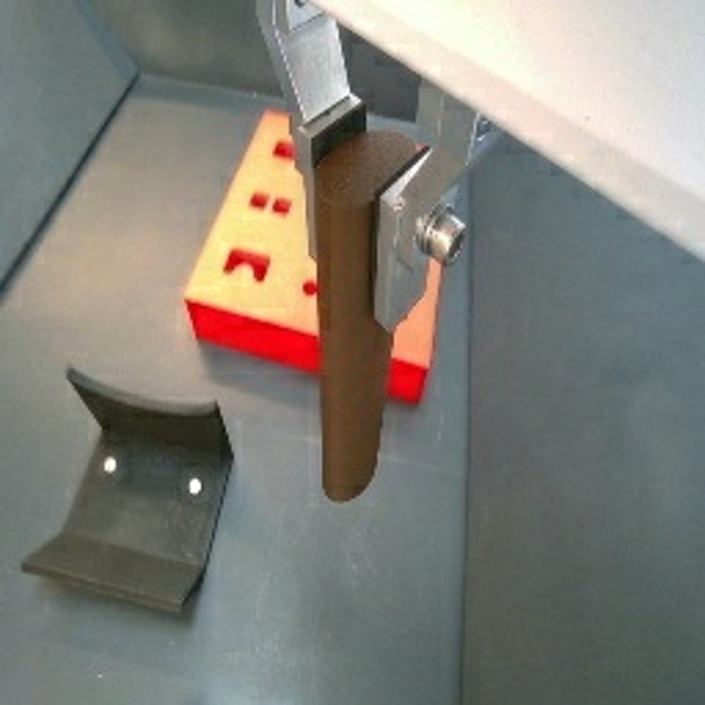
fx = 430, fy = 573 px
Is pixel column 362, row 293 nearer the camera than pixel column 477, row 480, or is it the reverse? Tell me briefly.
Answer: Pixel column 362, row 293 is in front.
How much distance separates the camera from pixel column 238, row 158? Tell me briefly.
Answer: It's roughly 55.5 cm from the lens.
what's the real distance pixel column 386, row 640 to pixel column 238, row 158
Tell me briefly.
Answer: Close to 45.4 cm.
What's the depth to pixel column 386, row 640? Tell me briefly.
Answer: Roughly 32.7 cm from the viewpoint.
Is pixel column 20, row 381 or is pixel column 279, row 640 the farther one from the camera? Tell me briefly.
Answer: Pixel column 20, row 381, by depth.
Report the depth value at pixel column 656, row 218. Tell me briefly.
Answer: Somewhere near 6.3 cm.
